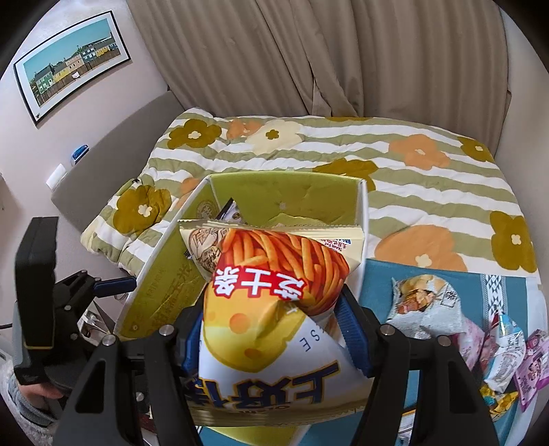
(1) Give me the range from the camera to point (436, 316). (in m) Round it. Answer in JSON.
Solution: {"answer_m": 0.18}
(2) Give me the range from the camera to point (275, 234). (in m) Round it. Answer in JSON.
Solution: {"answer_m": 0.10}
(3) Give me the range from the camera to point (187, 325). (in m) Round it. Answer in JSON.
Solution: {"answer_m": 0.08}
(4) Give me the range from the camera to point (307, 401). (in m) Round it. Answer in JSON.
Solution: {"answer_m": 0.07}
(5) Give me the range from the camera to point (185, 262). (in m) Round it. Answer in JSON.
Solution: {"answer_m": 0.33}
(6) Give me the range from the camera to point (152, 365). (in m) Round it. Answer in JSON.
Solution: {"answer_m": 0.05}
